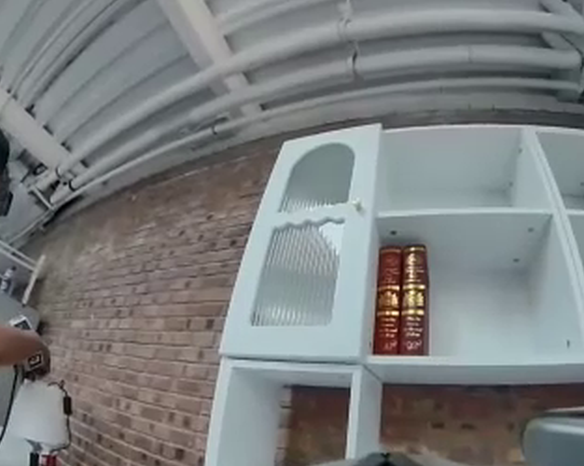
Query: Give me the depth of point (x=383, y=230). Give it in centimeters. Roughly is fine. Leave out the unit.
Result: 62
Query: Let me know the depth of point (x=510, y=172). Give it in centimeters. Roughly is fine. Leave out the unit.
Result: 70
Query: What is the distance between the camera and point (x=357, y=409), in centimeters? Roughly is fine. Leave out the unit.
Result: 37
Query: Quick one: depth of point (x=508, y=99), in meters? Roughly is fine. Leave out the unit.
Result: 1.10
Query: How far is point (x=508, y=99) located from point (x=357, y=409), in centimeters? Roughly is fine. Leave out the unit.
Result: 150
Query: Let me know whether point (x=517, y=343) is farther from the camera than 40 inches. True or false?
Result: False
